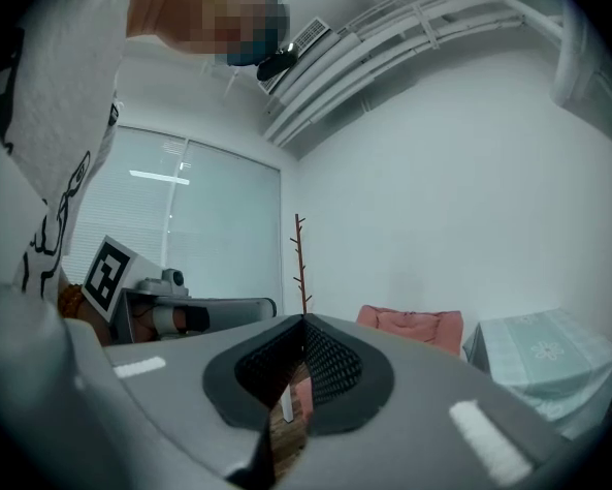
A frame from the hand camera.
Estimate how far from the lens the point at (337, 116) is.

~5.1 feet.

Guess how far the point at (351, 287) is from the lens.

~4.5 feet.

Find the distance between the point at (374, 226) and the camera.

~4.0 feet.

From where this photo was taken, how far away is the point at (390, 172)?

~3.7 feet.

